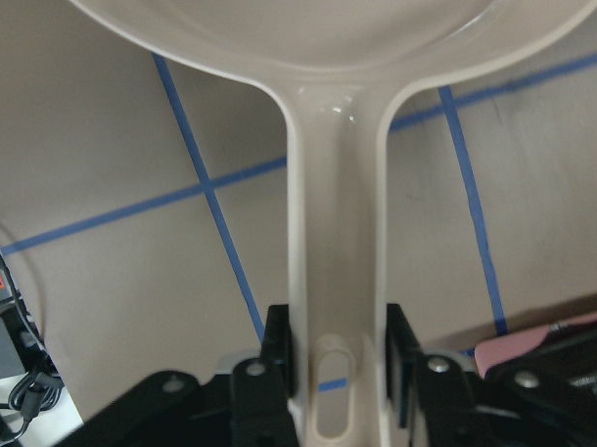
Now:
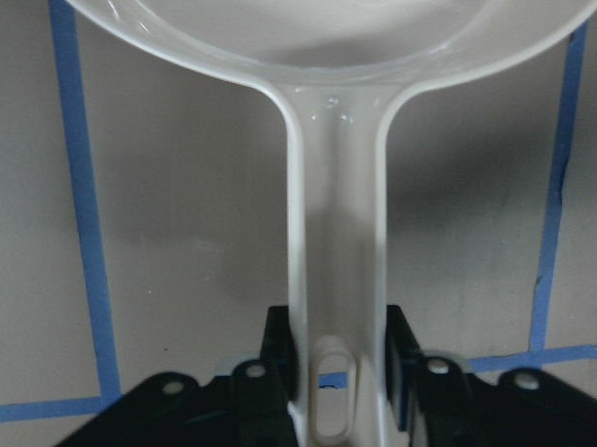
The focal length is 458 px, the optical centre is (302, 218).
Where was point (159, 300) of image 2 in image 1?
[214, 123]
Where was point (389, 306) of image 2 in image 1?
on the gripper
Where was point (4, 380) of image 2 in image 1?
[154, 183]
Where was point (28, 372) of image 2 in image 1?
[164, 176]
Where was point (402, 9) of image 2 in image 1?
out of view
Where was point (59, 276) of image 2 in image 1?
[165, 121]
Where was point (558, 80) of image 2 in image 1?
out of view
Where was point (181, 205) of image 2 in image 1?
hidden
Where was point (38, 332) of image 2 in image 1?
[163, 153]
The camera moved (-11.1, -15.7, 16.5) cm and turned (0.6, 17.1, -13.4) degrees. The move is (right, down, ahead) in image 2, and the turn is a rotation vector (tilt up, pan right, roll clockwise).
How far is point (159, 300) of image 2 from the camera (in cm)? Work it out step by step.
Match in image 1: (214, 123)
Lens distortion: small
With the camera's turn undone = (214, 123) rotated by (-0.6, -17.1, 13.4) degrees = (88, 82)
Disparity in y = 82 - 300 = -218 px
Pixels from centre = 82 - 218 = -136 px
Depth = (focal length · move down - pixels from centre · move ahead) / disparity = (458 · (-15.7) - (-136) · 16.5) / (-218) = (-7190.6 - (-2244)) / (-218) = -4946.6 / (-218) = 22.7 cm
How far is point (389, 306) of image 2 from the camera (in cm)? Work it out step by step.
Match in image 1: it moves with the camera, so can't triangulate
Estimated depth ≈ 15.3 cm
